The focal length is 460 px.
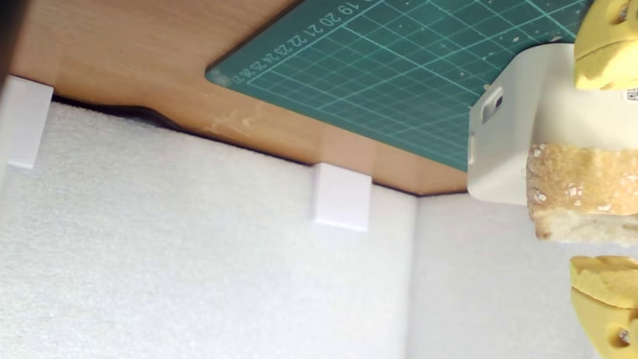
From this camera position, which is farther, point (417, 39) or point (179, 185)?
point (179, 185)

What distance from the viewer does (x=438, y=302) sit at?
1.807ft

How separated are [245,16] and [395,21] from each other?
0.251 feet

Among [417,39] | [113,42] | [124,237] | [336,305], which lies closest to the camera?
[417,39]

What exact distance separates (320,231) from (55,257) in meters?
0.25

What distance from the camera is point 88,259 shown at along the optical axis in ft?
1.24

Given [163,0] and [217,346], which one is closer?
[163,0]

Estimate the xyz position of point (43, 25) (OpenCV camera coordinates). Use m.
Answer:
(-0.162, -0.091, 0.279)

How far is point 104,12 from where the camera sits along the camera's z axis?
0.834 feet

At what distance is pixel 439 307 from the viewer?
548mm

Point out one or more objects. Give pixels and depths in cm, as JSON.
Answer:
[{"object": "bread", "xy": [615, 201], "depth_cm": 17.2}]

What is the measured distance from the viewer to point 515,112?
0.23 meters

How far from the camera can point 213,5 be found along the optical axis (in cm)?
23.4

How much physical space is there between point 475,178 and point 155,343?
29.6cm

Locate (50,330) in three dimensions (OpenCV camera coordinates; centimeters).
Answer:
(-20.1, 11.4, 35.7)

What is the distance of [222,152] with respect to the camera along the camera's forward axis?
0.45 meters

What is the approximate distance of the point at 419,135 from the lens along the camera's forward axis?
37.2cm

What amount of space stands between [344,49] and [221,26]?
0.221 ft
